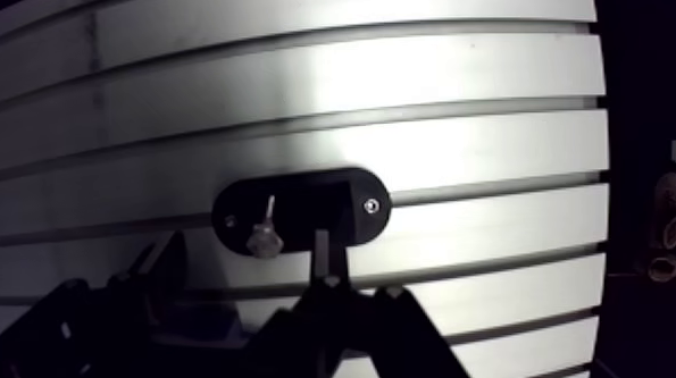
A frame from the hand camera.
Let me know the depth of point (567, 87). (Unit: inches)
The camera is 9.6 in from point (567, 87).
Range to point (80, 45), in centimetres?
Around 23.7 cm.
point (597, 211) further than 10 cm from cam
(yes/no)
Yes.
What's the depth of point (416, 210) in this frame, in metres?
It's 0.257 m away.
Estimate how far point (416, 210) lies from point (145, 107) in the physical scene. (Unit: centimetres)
About 17.6 cm, straight-line.
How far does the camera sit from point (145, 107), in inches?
The camera is 9.7 in from point (145, 107).
